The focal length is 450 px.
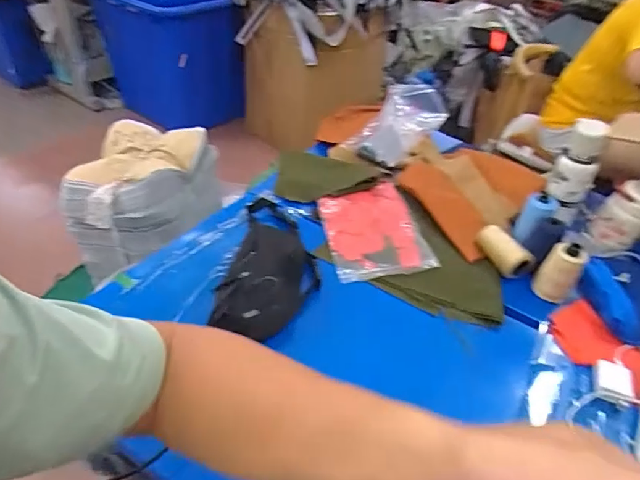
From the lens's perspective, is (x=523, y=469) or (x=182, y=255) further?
(x=182, y=255)

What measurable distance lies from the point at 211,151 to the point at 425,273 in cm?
64.6

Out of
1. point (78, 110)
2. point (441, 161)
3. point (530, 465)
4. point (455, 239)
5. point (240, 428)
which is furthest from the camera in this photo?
point (78, 110)

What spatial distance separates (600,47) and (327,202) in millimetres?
1067

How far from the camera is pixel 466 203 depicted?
0.988 meters

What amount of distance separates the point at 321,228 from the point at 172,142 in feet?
1.479

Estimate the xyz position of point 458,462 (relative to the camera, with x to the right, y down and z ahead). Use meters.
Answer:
(0.061, 0.097, 0.196)

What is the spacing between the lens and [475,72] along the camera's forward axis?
218.9cm

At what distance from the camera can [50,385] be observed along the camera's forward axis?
0.239m

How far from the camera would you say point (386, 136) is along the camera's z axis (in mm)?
1139

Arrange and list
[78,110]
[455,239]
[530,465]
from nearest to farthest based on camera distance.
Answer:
[530,465] < [455,239] < [78,110]

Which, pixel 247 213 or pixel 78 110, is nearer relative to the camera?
pixel 247 213

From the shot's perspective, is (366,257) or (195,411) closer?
(195,411)

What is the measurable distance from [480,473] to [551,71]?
2.198 metres

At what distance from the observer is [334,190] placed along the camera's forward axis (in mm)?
1048

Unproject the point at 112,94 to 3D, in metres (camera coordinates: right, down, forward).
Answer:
(-1.091, -0.763, 2.345)

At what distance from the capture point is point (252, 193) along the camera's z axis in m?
1.060

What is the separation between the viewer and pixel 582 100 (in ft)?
4.731

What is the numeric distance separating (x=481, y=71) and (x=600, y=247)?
1422 mm

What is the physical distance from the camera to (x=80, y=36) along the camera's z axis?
7.205 feet

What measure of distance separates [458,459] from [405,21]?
2.353 m

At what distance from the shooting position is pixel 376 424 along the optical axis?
23.5 cm

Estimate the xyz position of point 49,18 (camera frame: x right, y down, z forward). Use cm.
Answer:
(-131.7, -107.9, 217.4)
